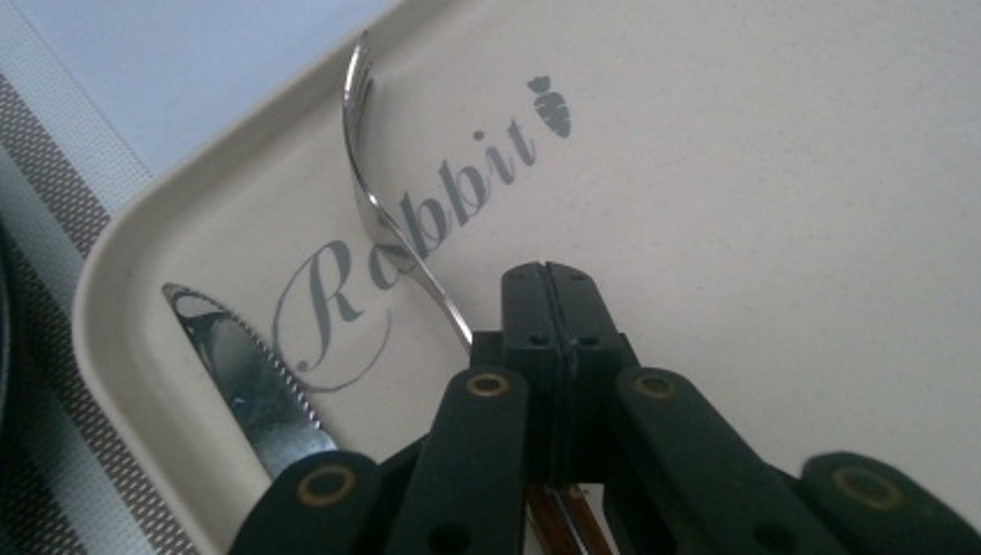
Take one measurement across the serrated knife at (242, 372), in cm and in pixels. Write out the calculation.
Real span ≈ 1.4 cm
Edges: (217, 387), (271, 355)
Span in pixels = sqrt((271 - 217)^2 + (387 - 355)^2) = 63 px
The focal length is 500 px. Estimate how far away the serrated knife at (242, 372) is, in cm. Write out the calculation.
Depth = focal length * real span / span in pixels = 500 * 1.4 / 63 = 11.1 cm
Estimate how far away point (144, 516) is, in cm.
11.3
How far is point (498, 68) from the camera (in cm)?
14.2
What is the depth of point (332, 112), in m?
0.138
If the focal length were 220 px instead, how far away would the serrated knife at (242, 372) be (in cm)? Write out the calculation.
Depth = focal length * real span / span in pixels = 220 * 1.4 / 63 = 4.9 cm
